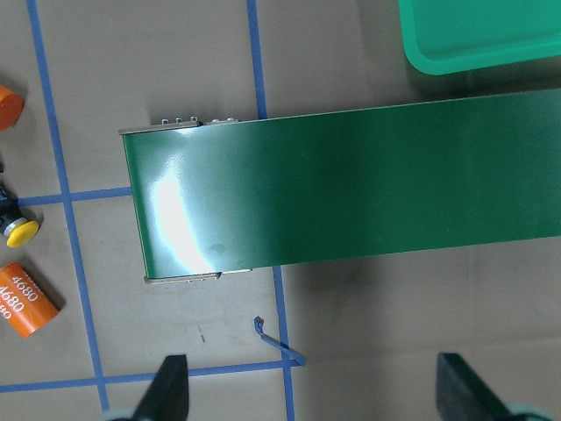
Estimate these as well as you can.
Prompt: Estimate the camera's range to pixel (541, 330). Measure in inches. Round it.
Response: It's 20in away.

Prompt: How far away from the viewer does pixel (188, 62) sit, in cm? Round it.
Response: I'd say 46cm.

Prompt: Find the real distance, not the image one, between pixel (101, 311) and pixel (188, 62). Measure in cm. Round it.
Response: I get 32cm.

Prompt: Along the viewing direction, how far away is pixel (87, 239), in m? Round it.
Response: Around 0.49m.

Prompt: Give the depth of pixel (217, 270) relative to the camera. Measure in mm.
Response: Maybe 423mm.

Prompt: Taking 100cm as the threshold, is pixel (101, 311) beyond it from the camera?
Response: no

